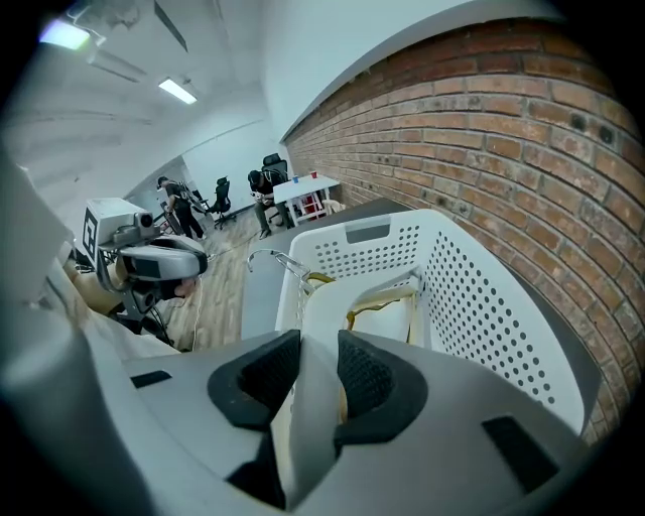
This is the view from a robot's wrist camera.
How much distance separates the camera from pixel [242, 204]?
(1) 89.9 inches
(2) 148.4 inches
2
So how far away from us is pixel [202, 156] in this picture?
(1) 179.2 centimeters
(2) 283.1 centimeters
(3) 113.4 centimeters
2
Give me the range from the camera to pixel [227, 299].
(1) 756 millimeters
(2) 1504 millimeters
2
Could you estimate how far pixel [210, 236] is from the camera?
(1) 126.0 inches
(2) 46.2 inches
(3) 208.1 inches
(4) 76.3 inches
1
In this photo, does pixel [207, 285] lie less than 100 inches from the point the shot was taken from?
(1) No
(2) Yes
2
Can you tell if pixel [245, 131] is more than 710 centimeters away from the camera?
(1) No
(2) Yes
1
